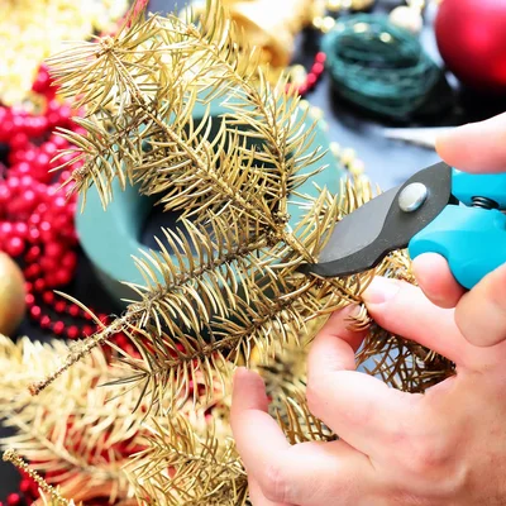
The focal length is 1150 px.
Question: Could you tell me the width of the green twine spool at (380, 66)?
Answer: approximately 6.0 cm

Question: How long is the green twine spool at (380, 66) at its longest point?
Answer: approximately 8.9 cm

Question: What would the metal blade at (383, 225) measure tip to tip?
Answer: approximately 7.0 cm

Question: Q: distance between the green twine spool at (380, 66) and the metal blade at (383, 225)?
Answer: approximately 35.1 cm

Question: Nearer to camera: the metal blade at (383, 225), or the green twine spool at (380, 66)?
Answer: the metal blade

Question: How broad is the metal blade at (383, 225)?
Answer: approximately 2.2 cm

